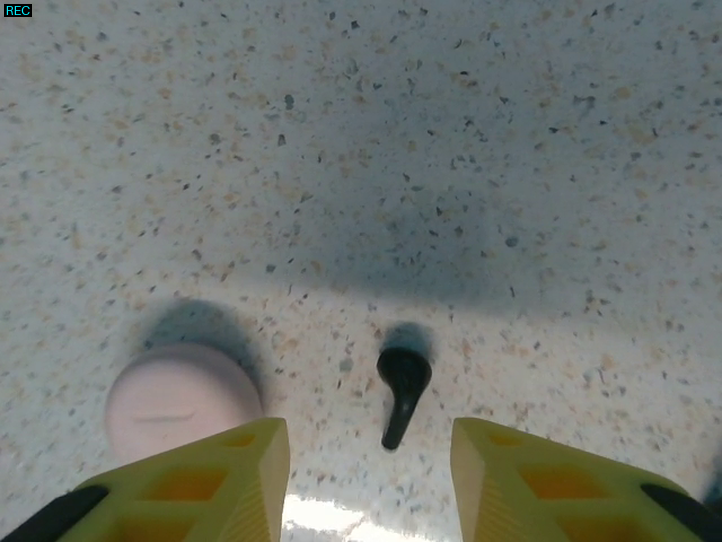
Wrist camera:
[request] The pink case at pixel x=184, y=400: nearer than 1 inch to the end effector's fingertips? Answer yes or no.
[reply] no
